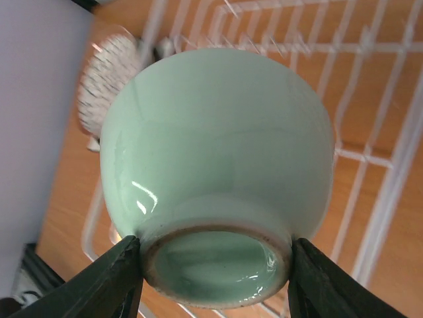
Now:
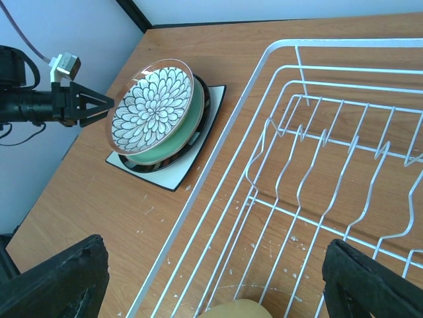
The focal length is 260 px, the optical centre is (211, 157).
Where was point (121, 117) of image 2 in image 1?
[87, 103]
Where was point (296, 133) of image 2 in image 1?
hidden
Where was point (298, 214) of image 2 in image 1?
hidden
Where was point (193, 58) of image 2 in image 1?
[141, 21]
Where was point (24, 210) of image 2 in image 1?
[43, 217]
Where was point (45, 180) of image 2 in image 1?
[51, 185]
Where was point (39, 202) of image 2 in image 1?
[50, 205]
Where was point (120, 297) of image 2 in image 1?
hidden
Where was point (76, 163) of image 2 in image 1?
[69, 161]
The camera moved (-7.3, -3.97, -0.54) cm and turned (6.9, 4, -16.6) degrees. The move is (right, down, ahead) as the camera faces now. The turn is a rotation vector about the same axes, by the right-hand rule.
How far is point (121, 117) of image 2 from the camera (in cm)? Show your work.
Same point in image 1: (87, 103)
Lens distortion: small
With the camera's turn undone = (87, 103) rotated by (-6.9, -4, 16.6) degrees = (84, 98)
Shift in x = 84 − 121 = -37 px
Pixels from centre = 84 − 211 = -127 px
Depth = (focal length × move right − pixels from centre × move ahead) ÷ shift = (260 × (-7.3) − (-127) × (-0.54)) ÷ (-37) = (-1898 − 68.58) ÷ (-37) = -1966.58 ÷ (-37) = 53.2 cm
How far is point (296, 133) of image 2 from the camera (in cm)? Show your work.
Same point in image 1: hidden, so can't triangulate
Depth by eye ≈ 38.7 cm
